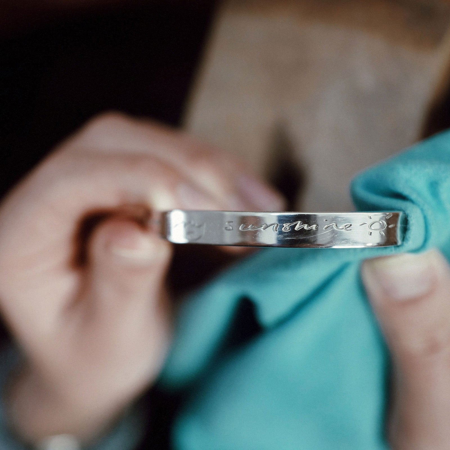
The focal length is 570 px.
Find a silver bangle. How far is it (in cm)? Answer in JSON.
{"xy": [285, 229], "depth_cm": 13.6}
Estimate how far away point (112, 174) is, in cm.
19.0
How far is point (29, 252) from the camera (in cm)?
19.3
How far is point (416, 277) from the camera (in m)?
0.150
